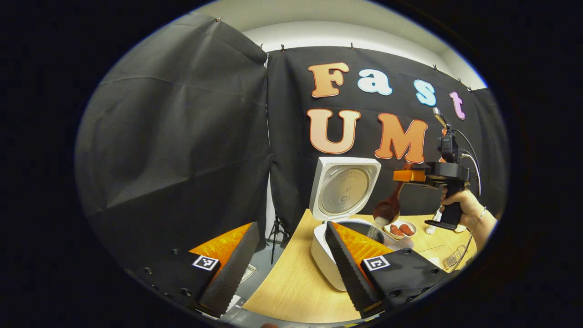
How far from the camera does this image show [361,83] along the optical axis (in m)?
0.684

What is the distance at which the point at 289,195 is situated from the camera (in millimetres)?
1045

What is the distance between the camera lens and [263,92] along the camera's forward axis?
83.0 cm

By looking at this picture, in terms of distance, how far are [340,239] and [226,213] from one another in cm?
67.3

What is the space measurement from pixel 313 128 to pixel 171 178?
2.604 ft

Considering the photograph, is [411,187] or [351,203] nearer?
[351,203]

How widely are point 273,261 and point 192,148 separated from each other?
128.1 centimetres

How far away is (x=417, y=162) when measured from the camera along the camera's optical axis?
0.646 metres

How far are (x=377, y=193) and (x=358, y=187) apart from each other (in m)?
0.469

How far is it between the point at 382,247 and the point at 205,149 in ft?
1.922

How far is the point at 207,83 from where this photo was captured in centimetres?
42.7

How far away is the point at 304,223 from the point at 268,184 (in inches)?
18.34

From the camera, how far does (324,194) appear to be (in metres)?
0.423

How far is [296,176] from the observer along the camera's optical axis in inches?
40.18

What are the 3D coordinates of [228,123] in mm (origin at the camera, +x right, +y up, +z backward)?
(-286, 210, -587)

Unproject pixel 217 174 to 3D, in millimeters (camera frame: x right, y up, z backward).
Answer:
(-318, -48, -562)

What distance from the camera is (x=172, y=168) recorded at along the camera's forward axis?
35.2cm

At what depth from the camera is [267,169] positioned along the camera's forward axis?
38.84 inches

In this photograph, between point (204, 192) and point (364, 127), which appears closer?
point (204, 192)

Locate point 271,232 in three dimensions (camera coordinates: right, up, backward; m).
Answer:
(-0.198, -0.738, -1.238)

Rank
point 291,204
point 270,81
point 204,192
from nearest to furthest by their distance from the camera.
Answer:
point 204,192 < point 270,81 < point 291,204

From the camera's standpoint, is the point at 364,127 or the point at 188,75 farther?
the point at 364,127

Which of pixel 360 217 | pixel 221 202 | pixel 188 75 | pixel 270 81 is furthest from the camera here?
pixel 270 81
